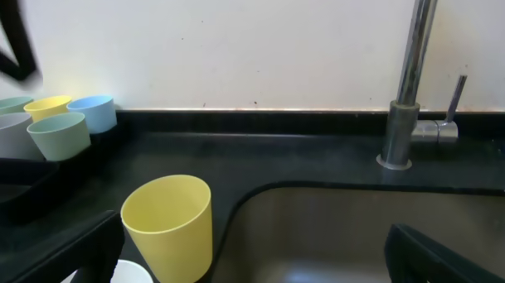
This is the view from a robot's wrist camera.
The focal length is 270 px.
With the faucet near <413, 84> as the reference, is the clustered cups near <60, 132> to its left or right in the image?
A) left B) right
A) left
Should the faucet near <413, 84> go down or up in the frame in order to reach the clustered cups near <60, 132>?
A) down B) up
A) down
